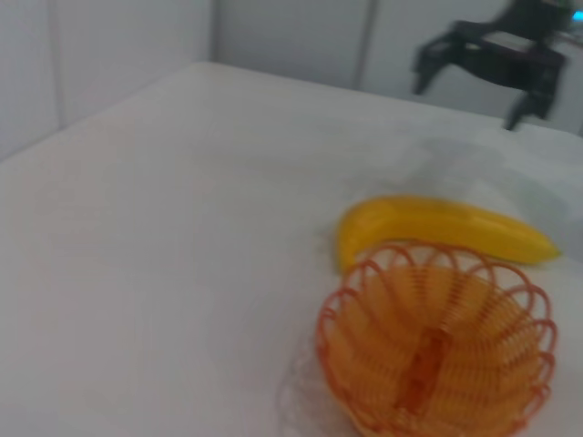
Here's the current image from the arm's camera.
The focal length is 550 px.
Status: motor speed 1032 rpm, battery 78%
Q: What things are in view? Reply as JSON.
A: ["orange basket", "yellow banana", "white surface", "dark gripper-like object"]
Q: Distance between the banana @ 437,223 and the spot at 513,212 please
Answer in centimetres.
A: 12.3
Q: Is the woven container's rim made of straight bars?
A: No, it has looped edges.
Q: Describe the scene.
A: An orange woven basket with a looped rim sits on a white surface, with a yellow banana just behind it. A blurry dark object, which looks like part of a gripper, is at the top right. Pale panels stand in the background.
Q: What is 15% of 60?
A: 15% of 60 is 9.
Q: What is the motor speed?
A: The motor speed is 1032 rpm.
